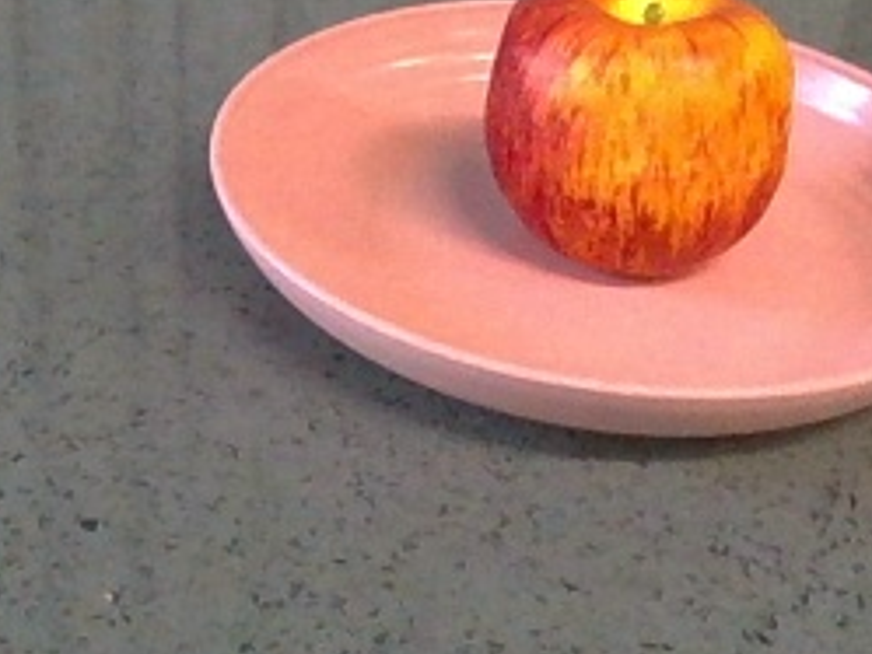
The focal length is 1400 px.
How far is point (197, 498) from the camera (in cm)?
27.4
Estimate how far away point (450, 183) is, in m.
0.376
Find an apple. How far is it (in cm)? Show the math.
Position in the image: (646, 85)
Edge pixels: (487, 91), (786, 151)
Span in the image = √((786 − 487)² + (151 − 91)²) = 305 px
True span ≈ 6.9 cm
Depth = focal length × true span / span in the image = 1400 × 6.9 / 305 = 31.7 cm
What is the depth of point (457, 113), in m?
0.406
